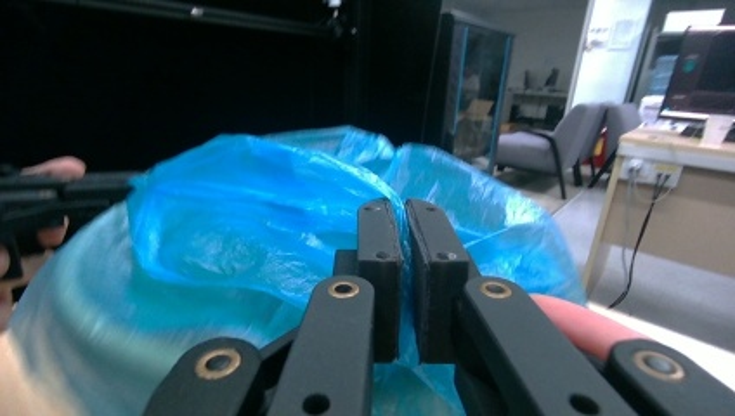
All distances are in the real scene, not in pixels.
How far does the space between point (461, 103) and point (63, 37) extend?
1343mm

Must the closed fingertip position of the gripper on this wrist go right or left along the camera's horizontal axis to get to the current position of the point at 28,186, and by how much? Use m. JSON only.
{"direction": "left", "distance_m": 0.205}

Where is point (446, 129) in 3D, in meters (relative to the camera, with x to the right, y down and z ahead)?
(0.335, -0.331, 1.555)

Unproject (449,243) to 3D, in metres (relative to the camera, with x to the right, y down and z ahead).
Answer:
(0.019, 0.008, 0.087)

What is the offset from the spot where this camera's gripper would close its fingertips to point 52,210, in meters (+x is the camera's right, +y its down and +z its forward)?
(-0.184, -0.007, 0.096)

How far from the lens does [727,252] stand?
1.219 metres

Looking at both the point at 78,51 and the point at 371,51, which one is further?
the point at 371,51

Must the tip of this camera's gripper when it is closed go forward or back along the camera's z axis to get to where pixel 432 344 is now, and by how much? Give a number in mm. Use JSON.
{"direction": "back", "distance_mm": 32}

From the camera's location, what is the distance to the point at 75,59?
3.053 ft

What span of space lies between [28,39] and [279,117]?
2.346 ft

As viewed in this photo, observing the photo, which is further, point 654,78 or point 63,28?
point 654,78

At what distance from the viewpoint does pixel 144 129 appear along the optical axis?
1089 mm

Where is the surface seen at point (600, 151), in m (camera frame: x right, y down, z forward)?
(2.242, -0.548, 3.560)

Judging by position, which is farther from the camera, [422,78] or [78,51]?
[422,78]

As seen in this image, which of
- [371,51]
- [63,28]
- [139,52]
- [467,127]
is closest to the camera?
[63,28]

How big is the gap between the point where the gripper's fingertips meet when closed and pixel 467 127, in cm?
170.2

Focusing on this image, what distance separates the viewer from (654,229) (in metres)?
1.333

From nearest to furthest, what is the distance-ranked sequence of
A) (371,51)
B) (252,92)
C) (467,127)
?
(252,92), (371,51), (467,127)

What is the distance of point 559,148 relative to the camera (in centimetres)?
311.9

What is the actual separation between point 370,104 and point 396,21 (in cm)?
32.7

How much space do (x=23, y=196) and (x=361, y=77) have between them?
4.683 feet

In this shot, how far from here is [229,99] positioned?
1.247 meters

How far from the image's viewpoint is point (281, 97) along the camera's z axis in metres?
1.392

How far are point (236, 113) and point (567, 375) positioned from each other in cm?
136.2

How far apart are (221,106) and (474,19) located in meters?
1.036

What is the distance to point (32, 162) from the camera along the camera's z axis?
0.937m

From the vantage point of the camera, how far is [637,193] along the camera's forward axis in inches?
53.08
